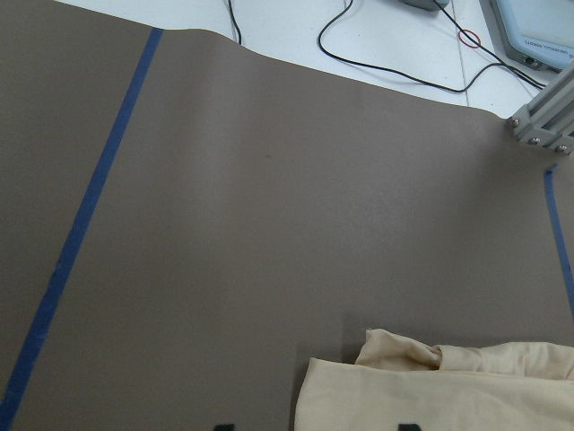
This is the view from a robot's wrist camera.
### What's the z-distance of pixel (506, 239) from the camera? Answer in meters.
0.37 meters

### Work out how far pixel (243, 60) is from the camera's viewpoint. Answer in meters.
0.39 meters

### From the camera, how far is pixel (553, 400)? Answer in meters.
0.31 meters

### What's the as-the-crow-flies distance from pixel (553, 400) to pixel (163, 314)? Answer in meters.
0.29 meters

